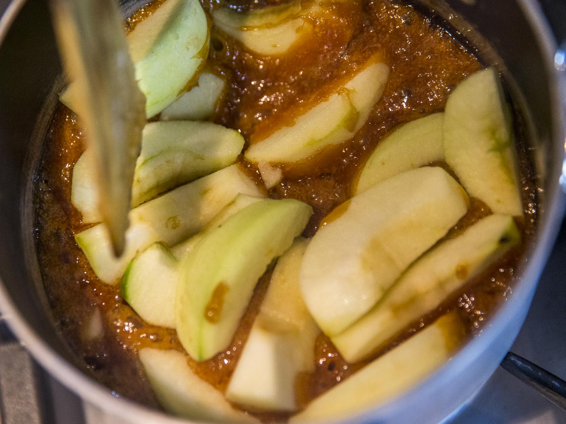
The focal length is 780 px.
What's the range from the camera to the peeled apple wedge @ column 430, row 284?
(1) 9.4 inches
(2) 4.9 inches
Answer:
1
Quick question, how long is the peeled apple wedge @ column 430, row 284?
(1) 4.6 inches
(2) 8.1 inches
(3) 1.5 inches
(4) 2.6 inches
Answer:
4
